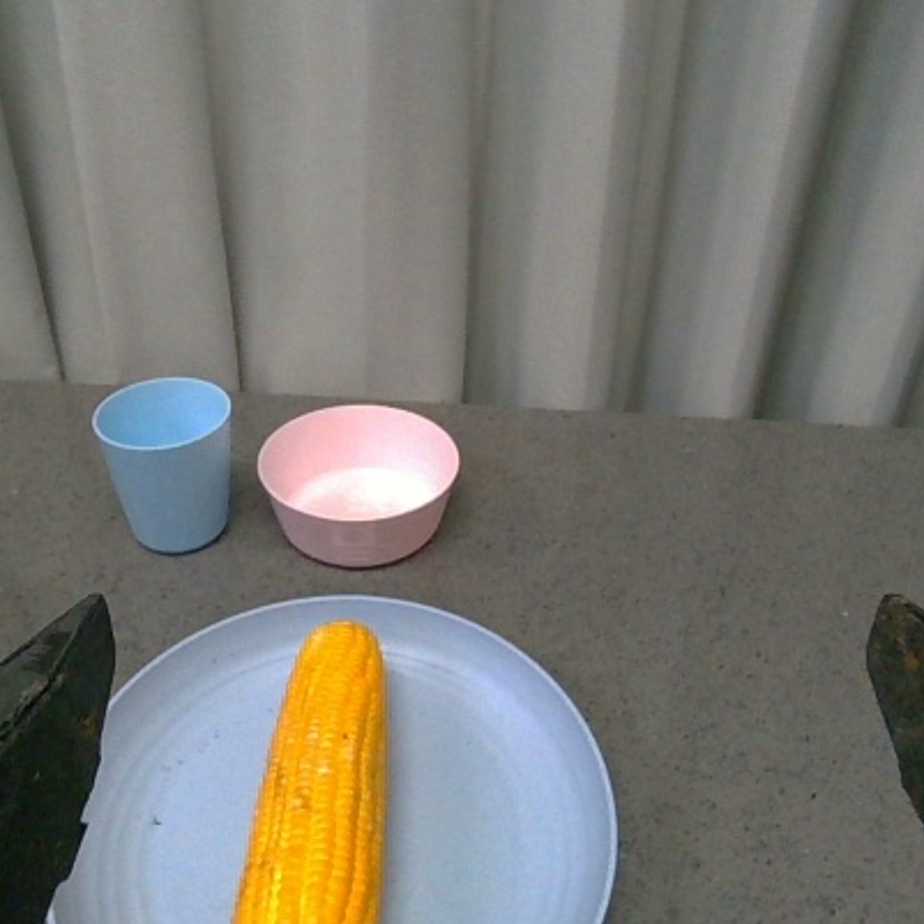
Horizontal alignment with the yellow-orange corn cob near (312, 874) requires moving which way, left or right?
1. left 2. right
Answer: 1.
From the camera, how far is the yellow-orange corn cob near (312, 874)?
1. 316 mm 2. 620 mm 3. 1218 mm
Answer: 1.
